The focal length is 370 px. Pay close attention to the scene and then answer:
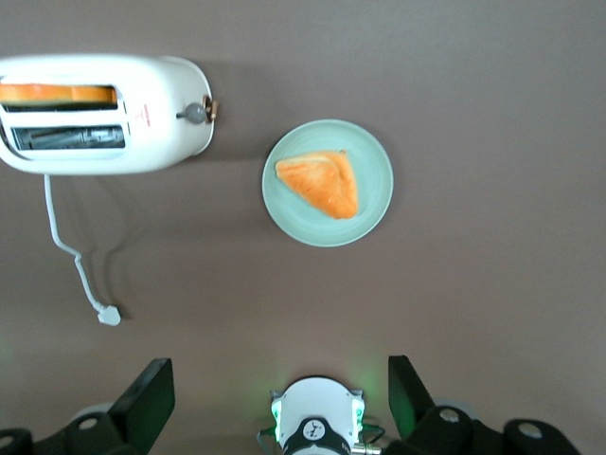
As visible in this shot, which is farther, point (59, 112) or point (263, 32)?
point (263, 32)

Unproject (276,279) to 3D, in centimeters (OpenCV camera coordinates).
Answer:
(-5.5, 9.0, 64.4)

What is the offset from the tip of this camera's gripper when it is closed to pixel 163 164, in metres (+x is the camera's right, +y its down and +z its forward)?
(-0.158, -0.128, 0.269)

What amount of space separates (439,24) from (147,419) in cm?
55.7

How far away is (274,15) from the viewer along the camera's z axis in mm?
496

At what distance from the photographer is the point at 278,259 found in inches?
24.81

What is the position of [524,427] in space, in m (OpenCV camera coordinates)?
(0.054, 0.049, 0.089)

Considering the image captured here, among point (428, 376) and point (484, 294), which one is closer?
point (484, 294)

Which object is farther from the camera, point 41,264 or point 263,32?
point 41,264

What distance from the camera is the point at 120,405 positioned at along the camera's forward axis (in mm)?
106

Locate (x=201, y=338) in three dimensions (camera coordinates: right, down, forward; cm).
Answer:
(-20.3, 21.2, 69.9)

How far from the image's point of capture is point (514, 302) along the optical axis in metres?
0.644

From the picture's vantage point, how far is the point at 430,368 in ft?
2.310

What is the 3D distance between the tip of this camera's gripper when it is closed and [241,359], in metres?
0.606

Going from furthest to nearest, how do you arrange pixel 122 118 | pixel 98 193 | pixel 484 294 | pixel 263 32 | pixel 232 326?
pixel 232 326 → pixel 484 294 → pixel 98 193 → pixel 263 32 → pixel 122 118

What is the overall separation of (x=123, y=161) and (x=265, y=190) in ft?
0.699

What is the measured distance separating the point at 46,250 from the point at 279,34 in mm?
542

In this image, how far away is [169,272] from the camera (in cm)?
64.8

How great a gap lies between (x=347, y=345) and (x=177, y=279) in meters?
0.339

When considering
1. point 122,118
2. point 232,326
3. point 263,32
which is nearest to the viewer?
point 122,118

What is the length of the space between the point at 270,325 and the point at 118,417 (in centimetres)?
59.1

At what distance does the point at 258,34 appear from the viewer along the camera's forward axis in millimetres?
505

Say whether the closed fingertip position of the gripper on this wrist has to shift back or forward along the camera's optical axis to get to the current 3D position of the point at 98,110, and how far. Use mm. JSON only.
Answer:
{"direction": "forward", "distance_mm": 246}

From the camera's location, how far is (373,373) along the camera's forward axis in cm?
71.5

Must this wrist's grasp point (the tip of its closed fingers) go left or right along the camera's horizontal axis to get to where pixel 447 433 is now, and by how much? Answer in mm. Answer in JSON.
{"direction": "right", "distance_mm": 44}

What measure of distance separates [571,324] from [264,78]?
2.236ft

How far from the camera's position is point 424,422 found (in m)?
0.093
